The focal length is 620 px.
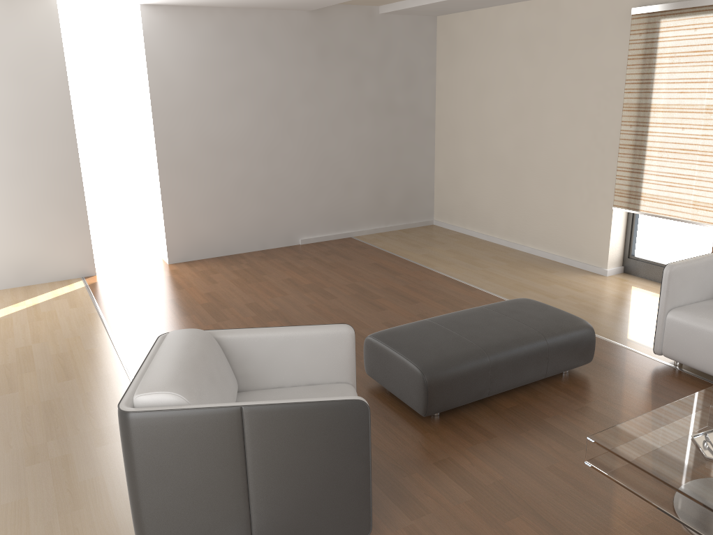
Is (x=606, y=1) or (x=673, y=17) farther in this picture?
(x=606, y=1)

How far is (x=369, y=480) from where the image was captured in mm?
2342

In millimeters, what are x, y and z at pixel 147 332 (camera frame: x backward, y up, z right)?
(-4657, -486, -1570)

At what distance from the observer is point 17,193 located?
5.61 m

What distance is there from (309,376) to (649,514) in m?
1.59

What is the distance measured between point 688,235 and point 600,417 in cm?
266

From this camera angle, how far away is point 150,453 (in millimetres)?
2229

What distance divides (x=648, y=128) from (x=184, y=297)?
4179mm

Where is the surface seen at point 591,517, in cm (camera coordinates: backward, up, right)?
(-259, -104, 98)

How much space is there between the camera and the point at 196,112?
20.4 feet

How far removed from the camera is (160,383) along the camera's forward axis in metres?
2.30

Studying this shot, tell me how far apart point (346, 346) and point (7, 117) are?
14.0 feet

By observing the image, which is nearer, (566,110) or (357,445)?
(357,445)

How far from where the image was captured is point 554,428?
325 centimetres

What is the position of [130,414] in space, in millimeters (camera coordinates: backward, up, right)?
(-2189, -520, -797)

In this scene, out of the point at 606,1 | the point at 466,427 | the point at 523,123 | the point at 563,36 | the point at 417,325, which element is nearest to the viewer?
the point at 466,427

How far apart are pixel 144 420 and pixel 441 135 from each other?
6.09 meters

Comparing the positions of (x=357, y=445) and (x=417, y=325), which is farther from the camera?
(x=417, y=325)

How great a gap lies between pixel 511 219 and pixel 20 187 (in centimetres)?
488

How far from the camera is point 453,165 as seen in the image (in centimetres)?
749

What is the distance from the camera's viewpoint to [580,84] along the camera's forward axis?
5687 millimetres

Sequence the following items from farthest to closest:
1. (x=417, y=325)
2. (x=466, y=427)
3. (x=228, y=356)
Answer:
(x=417, y=325) > (x=466, y=427) > (x=228, y=356)

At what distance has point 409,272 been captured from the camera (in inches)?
236
